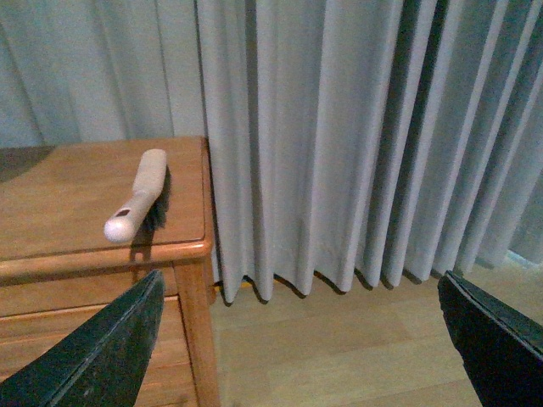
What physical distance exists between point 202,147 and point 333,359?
63.4cm

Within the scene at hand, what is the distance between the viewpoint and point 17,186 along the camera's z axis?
0.534m

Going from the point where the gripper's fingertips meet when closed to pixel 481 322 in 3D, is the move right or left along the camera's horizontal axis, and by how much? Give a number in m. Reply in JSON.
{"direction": "right", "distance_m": 0.044}

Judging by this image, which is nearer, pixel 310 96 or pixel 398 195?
pixel 310 96

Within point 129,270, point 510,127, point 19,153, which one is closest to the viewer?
point 129,270

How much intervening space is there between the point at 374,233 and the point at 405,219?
0.311 feet

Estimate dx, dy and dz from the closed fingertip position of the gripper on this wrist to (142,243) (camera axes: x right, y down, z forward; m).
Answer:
(-0.163, 0.021, 0.305)

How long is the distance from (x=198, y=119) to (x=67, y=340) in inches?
28.69

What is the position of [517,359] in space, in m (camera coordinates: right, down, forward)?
(0.053, 0.033, 0.072)

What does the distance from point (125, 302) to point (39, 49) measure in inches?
29.97

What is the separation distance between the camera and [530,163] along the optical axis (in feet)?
3.102

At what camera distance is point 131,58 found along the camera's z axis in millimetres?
671

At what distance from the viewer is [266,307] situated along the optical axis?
40.75 inches

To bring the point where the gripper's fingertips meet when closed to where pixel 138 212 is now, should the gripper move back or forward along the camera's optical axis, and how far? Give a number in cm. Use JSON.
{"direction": "forward", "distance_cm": 25.5}

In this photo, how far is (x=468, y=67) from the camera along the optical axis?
0.749 meters

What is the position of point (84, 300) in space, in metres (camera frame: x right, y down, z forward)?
(-0.236, 0.118, 0.423)

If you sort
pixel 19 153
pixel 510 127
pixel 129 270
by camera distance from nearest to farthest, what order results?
pixel 129 270 < pixel 19 153 < pixel 510 127

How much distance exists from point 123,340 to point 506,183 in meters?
1.197

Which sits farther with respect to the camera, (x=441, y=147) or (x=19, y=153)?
(x=441, y=147)

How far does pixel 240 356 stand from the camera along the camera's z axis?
0.887 m

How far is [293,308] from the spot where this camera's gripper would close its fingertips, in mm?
975

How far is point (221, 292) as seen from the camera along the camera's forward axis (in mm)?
1080

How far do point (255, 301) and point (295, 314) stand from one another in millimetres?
132

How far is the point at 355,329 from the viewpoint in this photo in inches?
37.91

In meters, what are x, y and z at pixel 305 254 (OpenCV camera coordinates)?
(0.095, 0.134, 0.957)

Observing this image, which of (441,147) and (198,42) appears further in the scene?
(441,147)

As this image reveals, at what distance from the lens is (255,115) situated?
0.745 m
